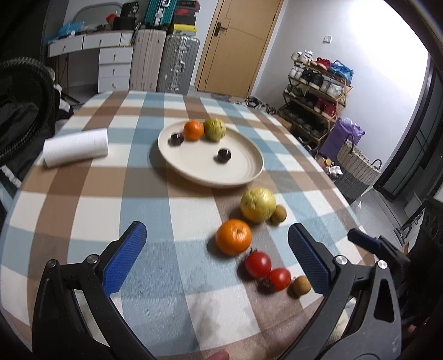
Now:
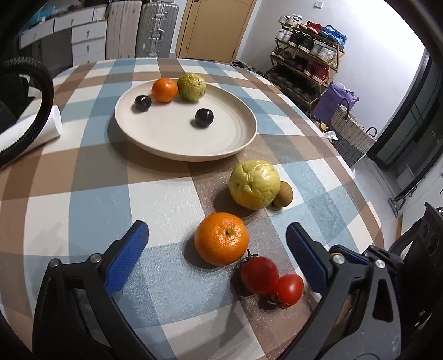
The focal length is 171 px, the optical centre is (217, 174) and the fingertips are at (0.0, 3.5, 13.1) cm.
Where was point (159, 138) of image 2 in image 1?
[191, 167]
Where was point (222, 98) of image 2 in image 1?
[237, 140]
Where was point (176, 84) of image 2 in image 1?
[203, 126]
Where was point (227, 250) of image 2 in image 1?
[237, 243]
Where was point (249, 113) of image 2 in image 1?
[258, 153]
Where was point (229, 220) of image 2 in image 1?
[240, 223]
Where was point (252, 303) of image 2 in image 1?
[252, 286]
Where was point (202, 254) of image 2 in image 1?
[220, 245]
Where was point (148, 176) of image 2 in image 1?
[183, 194]
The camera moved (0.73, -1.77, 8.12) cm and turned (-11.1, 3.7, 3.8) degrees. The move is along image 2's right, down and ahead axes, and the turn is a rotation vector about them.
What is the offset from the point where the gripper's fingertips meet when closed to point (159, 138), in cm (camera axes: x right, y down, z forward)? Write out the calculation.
In image 1: (191, 167)
Lens distortion: too large to triangulate
Estimated depth ≈ 21.7 cm
Right of the camera ≈ -7.7 cm
Down from the camera ≈ -4.9 cm
From the fingertips = (right, down, depth) - fingertips = (-7.7, -4.9, 21.7) - (0.0, 3.5, 13.1) = (-7.7, -8.4, 8.6) cm
Between the fingers? no
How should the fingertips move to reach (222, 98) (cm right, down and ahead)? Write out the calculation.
In image 1: (237, 140)
Lens distortion: small
Without the rotation = (237, 140) rotated by (11.1, -3.7, -3.8) degrees = (223, 103)
Parallax in y = 103 - 98 = 5 px, too small to triangulate
Estimated depth ≈ 30.8 cm
Right of the camera ≈ 1.0 cm
Down from the camera ≈ -14.8 cm
From the fingertips = (right, down, depth) - fingertips = (1.0, -14.8, 30.8) - (0.0, 3.5, 13.1) = (1.0, -18.3, 17.7) cm
Between the fingers? no
